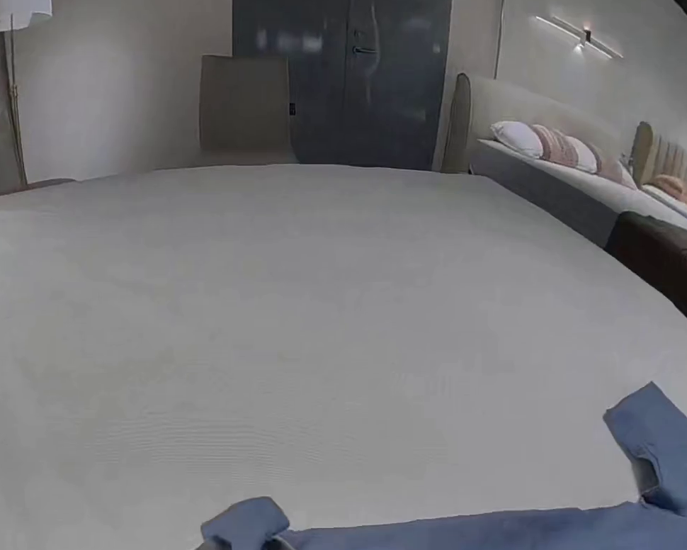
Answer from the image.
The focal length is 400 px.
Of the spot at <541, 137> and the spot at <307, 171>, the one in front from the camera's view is the spot at <307, 171>.
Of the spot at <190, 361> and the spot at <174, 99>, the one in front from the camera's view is the spot at <190, 361>.
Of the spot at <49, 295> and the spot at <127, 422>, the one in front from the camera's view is the spot at <127, 422>.
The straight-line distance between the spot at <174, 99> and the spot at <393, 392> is 238.9 centimetres.
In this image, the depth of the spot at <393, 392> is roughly 34.6 centimetres.
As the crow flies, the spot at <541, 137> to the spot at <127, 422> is 293.8 centimetres.
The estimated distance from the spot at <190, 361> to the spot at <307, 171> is 76.4 centimetres.
